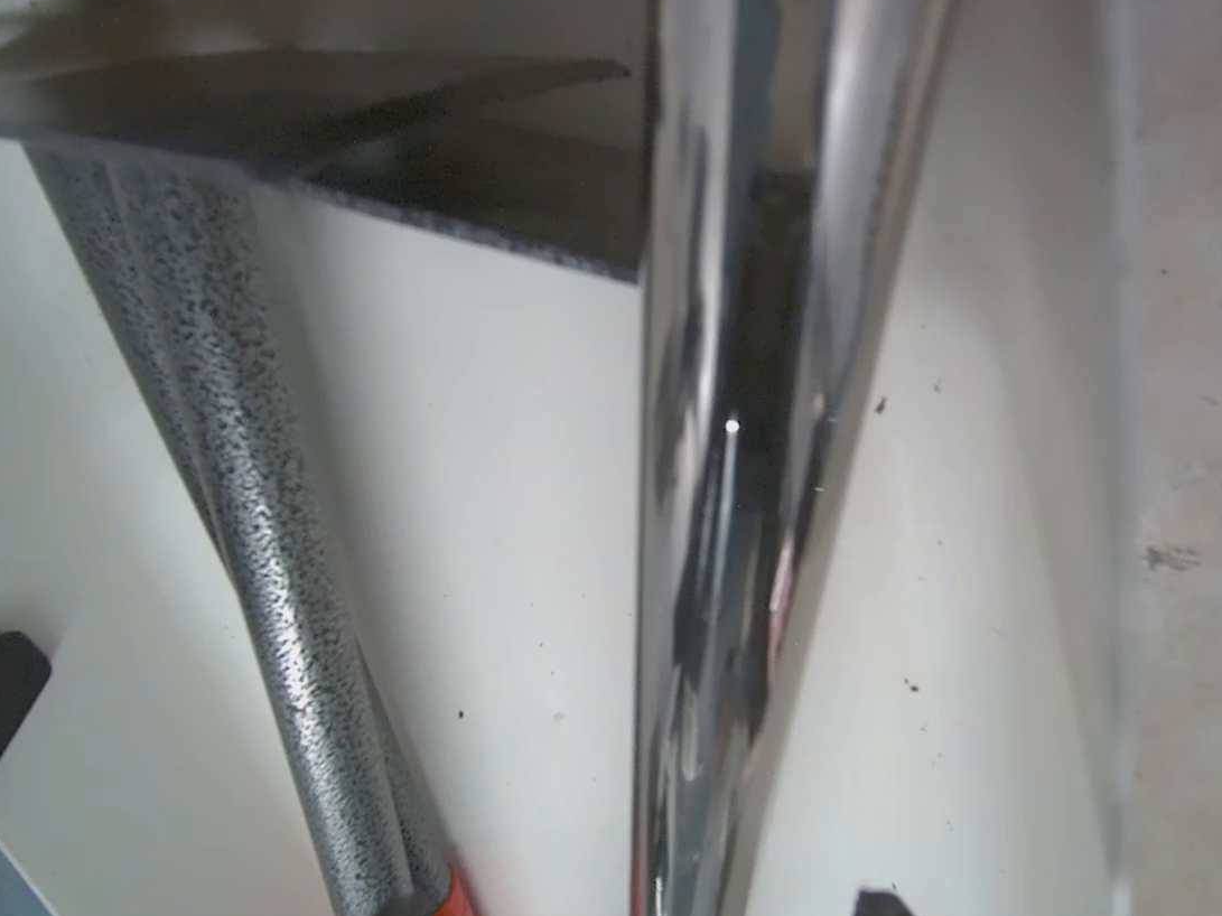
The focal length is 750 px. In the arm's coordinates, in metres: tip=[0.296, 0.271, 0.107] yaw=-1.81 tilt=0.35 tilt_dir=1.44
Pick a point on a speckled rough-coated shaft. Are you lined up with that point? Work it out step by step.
Speckled rough-coated shaft: pixel (161, 231)
Going straight down, the gripper lands at: (790, 516)
Error right in the picture: about -0.116 m
Error up in the picture: about 0.058 m
Picture right, in the arm's axes = (cos(yaw), sin(yaw)) = (cos(-1.81), sin(-1.81)) = (-0.237, -0.972)
Picture up, in the arm's axes = (-sin(yaw), cos(yaw)) = (0.972, -0.237)
Move = error right * picture right + error up * picture up = -0.116 * (-0.237, -0.972) + 0.058 * (0.972, -0.237) = (0.084, 0.099) m
Goal = tip + move = (0.296, 0.271) + (0.084, 0.099) = (0.380, 0.370) m
Distance to move = sqrt(0.084^2 + 0.099^2) = 0.130 m
Lined up (within 0.02 m)? 0.130 >= 0.02, so no
